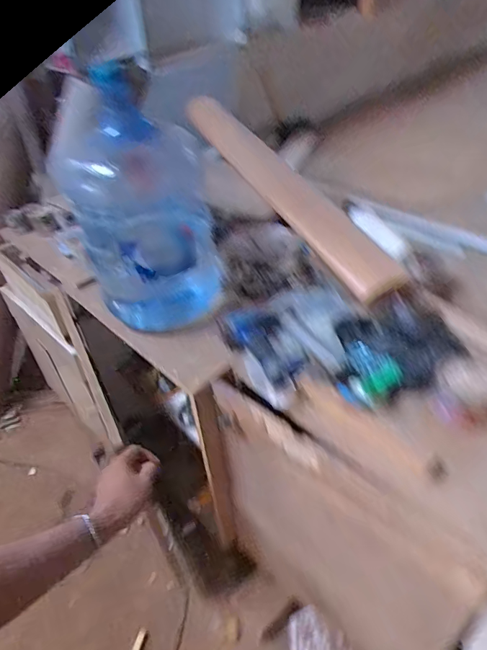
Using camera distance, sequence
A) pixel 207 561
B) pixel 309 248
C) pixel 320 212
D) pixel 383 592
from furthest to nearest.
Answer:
pixel 207 561 → pixel 320 212 → pixel 309 248 → pixel 383 592

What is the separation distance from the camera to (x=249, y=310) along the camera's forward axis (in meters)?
0.95

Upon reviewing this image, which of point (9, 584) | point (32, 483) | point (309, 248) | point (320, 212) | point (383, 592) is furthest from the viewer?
point (32, 483)

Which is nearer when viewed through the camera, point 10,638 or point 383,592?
point 383,592

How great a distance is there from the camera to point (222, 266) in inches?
41.94

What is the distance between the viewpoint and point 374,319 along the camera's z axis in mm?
915

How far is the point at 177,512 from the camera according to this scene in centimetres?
156.3

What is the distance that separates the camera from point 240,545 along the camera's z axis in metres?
1.45

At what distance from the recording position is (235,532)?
145.9 cm

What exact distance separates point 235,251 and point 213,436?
0.42 meters

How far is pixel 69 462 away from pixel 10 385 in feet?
2.10

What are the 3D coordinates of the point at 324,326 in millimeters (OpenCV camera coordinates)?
(167, 2, 944)

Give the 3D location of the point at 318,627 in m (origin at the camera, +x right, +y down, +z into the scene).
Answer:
(0.211, 0.856, 1.296)

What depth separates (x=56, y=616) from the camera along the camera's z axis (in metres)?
1.41

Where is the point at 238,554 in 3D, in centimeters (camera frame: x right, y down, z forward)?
(-1.5, 72.4, 144.6)

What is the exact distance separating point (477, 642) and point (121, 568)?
1192 mm

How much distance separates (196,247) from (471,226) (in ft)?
2.73

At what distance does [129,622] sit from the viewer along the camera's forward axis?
140.0 cm

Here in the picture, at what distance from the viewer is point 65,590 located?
4.795 feet

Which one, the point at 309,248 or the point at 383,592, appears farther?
the point at 309,248

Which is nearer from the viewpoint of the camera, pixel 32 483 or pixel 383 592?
pixel 383 592

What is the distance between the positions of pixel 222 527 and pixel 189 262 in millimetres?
904

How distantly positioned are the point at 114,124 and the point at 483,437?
2.551 ft
